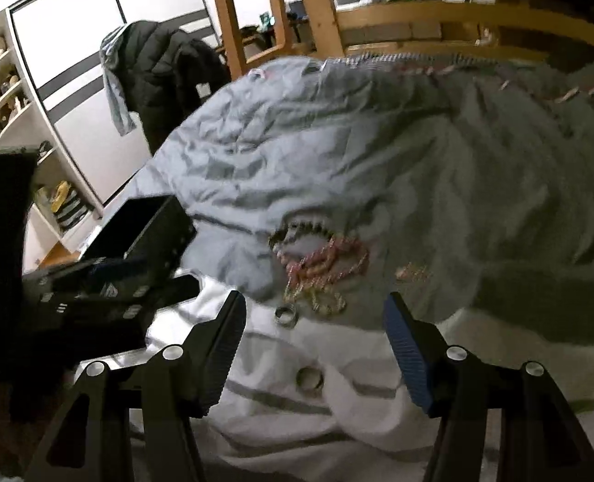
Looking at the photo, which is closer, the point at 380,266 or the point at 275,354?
the point at 275,354

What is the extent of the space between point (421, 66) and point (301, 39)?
1.90 meters

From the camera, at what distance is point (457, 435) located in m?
0.04

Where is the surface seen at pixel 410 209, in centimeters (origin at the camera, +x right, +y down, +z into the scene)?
(11.5, -3.1, 27.1)

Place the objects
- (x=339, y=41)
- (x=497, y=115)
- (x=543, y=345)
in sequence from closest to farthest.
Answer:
1. (x=543, y=345)
2. (x=497, y=115)
3. (x=339, y=41)

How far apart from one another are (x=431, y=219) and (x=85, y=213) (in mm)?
2359

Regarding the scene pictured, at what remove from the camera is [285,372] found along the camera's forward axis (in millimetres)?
205

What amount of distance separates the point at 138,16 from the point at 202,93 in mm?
1219

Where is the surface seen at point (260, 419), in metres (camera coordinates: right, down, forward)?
(-0.028, 0.129, 0.174)

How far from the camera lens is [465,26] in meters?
1.17

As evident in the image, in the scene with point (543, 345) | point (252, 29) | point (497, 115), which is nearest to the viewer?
point (543, 345)

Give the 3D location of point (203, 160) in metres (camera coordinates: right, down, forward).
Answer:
(-0.169, -0.142, 0.473)

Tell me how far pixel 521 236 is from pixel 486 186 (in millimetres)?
81

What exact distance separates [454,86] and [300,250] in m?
0.40

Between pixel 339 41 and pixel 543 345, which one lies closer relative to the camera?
pixel 543 345

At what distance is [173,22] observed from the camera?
176.7 cm

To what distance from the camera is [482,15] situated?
477 millimetres

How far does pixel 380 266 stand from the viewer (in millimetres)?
246

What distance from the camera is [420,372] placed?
72 millimetres

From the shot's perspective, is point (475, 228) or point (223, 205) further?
point (223, 205)

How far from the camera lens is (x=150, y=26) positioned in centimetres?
97.8

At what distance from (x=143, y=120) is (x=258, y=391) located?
1.51m

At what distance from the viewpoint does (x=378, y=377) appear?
17.7cm
